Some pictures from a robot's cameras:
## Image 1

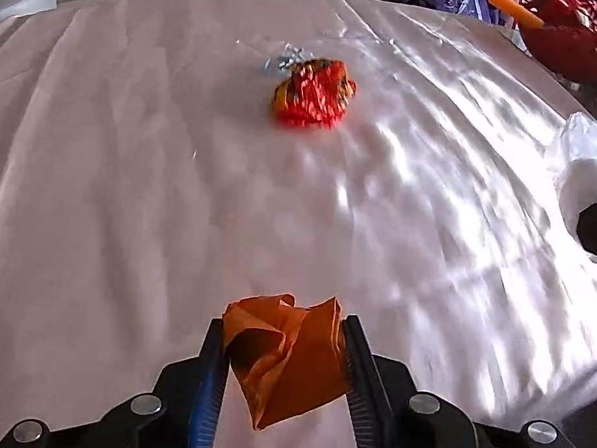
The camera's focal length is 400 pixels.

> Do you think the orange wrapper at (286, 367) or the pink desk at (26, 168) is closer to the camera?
The orange wrapper
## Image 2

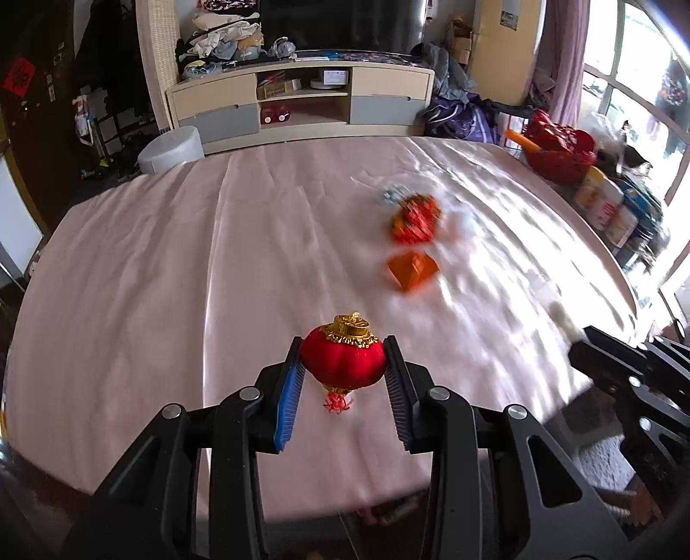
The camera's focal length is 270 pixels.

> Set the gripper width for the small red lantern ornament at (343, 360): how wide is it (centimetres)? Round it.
3 centimetres
